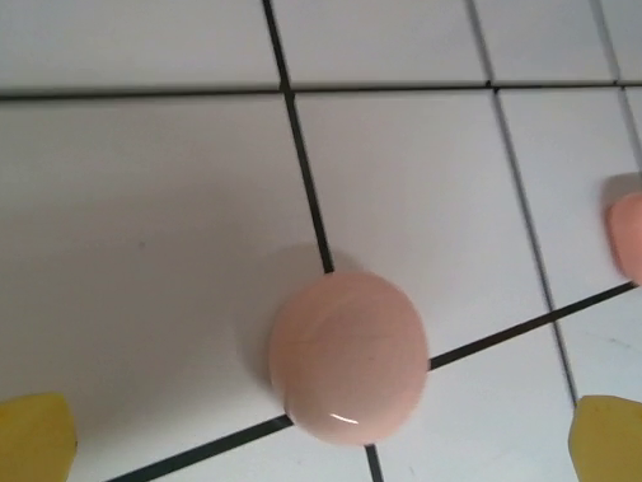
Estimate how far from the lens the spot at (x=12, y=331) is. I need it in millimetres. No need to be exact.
Approximately 117 millimetres.

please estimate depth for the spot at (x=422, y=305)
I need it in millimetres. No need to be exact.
Approximately 177 millimetres.

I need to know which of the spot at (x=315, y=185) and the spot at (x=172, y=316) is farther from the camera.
The spot at (x=315, y=185).

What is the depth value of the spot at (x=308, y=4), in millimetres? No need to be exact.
Approximately 175 millimetres.

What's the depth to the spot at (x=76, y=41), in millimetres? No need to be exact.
Approximately 135 millimetres.

